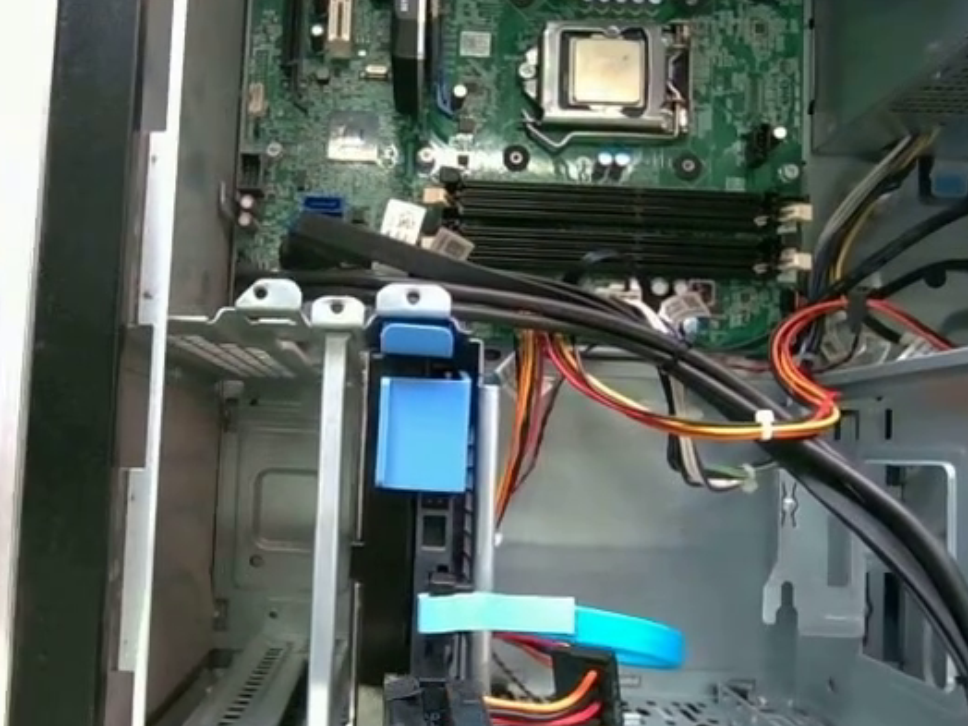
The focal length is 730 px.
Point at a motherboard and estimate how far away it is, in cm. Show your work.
Location: (593, 124)
Opposite edges: (241, 157), (802, 157)
Size in the image = 802 - 241 = 561 px
True size ~ 24.3 cm
Depth = focal length * true size / size in the image = 730 * 24.3 / 561 = 31.6 cm
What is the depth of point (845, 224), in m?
0.30
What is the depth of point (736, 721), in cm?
28.5
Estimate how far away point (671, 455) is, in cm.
27.0
